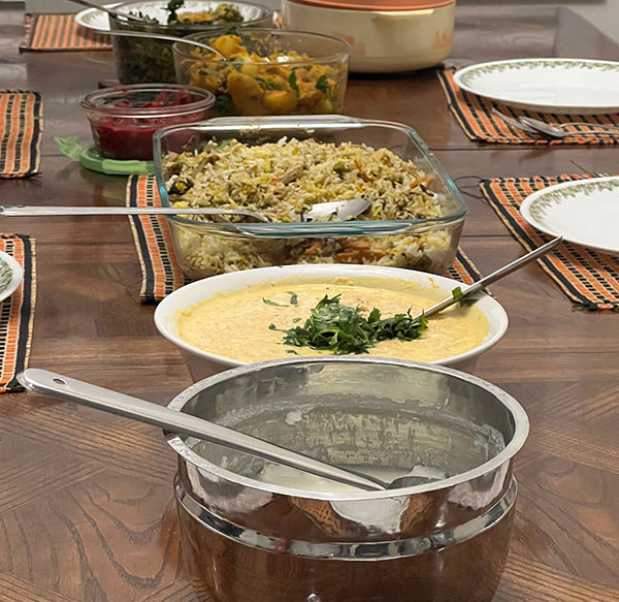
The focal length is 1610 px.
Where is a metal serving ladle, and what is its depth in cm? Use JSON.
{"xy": [191, 426], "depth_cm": 88.5}
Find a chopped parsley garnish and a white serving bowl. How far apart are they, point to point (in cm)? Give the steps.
Chopped parsley garnish: pixel (350, 329), depth ≈ 111.4 cm
White serving bowl: pixel (279, 273), depth ≈ 123.6 cm
Offset across the image ≈ 6.6 cm
Depth offset = 123.6 - 111.4 = 12.2 cm
Distance = sqrt(offset across the image^2 + depth offset^2) = sqrt(6.6^2 + 12.2^2) = 13.9 cm
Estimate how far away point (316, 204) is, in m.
1.371
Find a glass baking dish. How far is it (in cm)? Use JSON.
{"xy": [311, 235], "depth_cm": 126.6}
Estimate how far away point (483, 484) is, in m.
0.879
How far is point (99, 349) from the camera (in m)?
1.229
